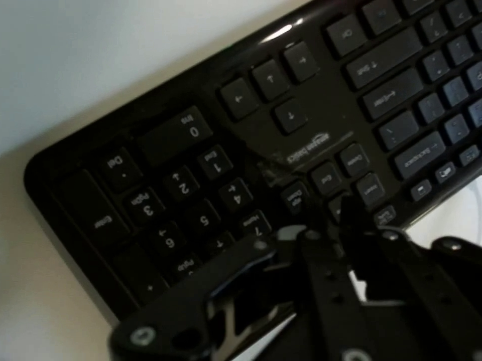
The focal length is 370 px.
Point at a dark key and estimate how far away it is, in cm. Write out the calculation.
Location: (324, 178)
Edges: (319, 166), (334, 191)
Apparent span = sqrt((334 - 319)^2 + (191 - 166)^2) = 29 px
Actual span ≈ 1.5 cm
Distance from the camera = focal length * actual span / apparent span = 370 * 1.5 / 29 = 19.1 cm
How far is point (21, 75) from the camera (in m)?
0.17
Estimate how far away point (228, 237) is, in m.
0.18
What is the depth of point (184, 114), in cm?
17.3
